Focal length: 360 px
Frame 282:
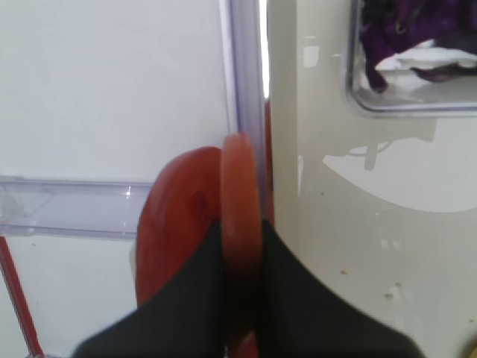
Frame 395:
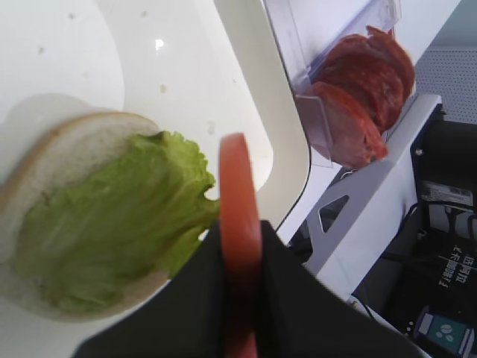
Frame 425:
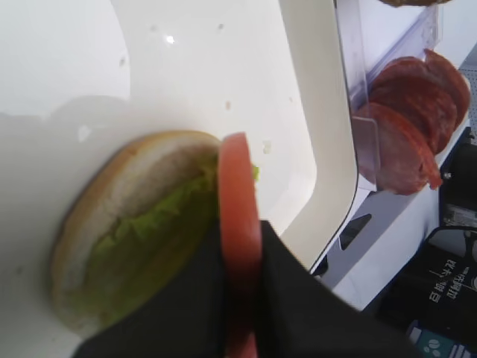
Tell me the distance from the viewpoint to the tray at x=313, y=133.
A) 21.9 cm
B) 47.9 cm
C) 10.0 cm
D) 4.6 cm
A)
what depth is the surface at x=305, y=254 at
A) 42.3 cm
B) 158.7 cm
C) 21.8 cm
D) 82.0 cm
C)
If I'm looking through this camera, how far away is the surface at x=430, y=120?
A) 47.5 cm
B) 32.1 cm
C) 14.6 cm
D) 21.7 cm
D)
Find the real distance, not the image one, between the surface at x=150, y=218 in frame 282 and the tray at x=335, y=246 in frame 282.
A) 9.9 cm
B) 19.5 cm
A)
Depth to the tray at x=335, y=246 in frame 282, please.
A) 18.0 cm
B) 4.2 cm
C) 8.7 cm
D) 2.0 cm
A)
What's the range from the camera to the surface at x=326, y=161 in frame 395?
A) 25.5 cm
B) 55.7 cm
A)
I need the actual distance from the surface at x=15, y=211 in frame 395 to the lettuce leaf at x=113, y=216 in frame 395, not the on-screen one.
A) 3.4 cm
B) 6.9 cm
A)
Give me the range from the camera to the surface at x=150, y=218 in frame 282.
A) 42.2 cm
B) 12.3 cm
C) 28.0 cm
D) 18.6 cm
B)
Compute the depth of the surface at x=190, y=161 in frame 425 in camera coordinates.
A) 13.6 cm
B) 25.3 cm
A)
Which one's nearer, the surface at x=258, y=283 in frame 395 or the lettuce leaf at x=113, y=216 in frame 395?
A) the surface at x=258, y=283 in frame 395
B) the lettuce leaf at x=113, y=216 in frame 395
A)
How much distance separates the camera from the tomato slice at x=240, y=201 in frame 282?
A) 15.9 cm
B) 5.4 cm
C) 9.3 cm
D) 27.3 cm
C)
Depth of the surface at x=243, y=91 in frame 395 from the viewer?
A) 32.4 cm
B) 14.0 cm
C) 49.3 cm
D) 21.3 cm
D)
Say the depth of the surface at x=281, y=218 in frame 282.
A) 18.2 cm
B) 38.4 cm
A)
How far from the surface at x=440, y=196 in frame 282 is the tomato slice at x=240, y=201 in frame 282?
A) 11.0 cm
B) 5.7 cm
A)
